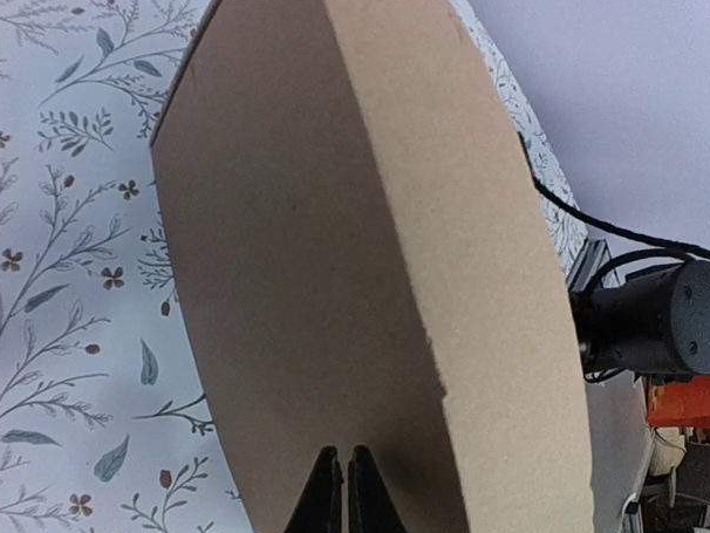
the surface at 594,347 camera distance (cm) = 21.3
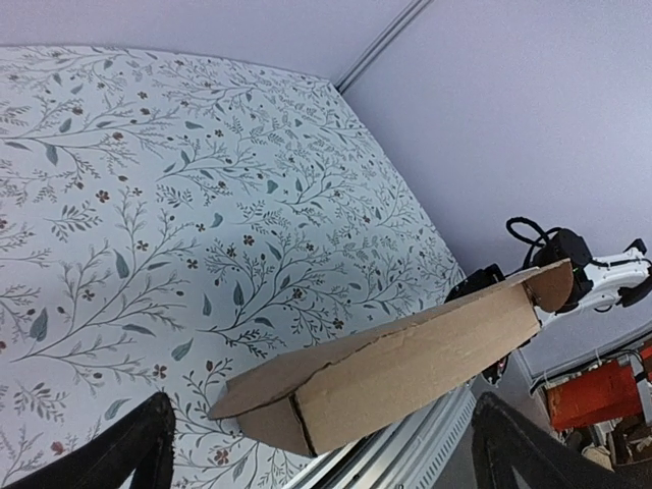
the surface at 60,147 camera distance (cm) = 33.5
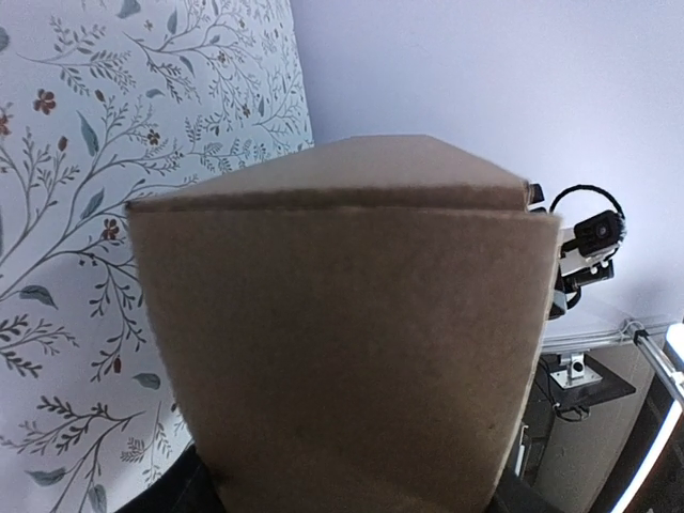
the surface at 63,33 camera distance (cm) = 16.0
